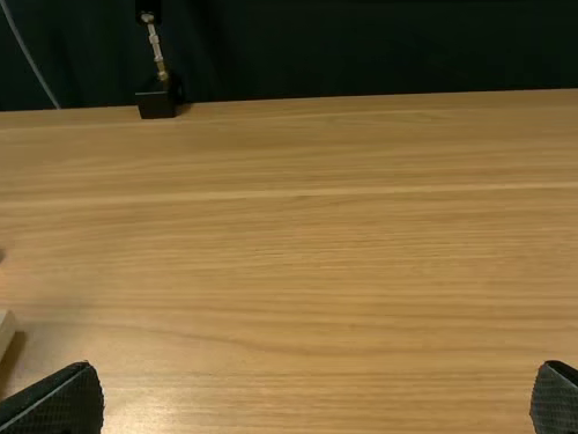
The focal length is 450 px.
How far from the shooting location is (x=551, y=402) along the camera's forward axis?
0.274ft

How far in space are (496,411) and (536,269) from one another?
0.413 ft

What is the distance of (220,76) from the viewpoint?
720mm

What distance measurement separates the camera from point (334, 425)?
235mm

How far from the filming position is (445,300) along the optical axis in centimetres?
29.8

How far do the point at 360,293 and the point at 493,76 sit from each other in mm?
504

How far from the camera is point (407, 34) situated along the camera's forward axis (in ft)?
2.114

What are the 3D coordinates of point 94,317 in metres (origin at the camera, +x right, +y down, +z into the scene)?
(-0.135, 0.070, 0.316)

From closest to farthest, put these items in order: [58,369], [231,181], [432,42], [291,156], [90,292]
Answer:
[58,369] → [90,292] → [231,181] → [291,156] → [432,42]

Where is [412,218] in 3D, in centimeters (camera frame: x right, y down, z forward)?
(10.4, 0.1, 37.4)

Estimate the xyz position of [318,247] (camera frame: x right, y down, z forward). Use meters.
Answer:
(0.024, 0.024, 0.355)

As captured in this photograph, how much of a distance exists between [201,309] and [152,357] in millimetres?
45

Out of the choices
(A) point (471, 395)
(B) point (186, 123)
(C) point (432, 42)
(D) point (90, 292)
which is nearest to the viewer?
(A) point (471, 395)

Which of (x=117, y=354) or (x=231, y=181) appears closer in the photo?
(x=117, y=354)

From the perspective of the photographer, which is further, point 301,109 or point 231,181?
point 301,109

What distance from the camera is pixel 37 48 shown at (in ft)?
2.383

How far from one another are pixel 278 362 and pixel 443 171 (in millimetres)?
258

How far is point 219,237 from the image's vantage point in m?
0.377

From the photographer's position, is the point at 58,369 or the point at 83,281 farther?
the point at 83,281

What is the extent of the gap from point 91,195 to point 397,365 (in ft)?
1.106

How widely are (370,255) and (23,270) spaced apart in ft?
0.903

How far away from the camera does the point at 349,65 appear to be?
680 millimetres

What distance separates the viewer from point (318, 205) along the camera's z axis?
402 mm
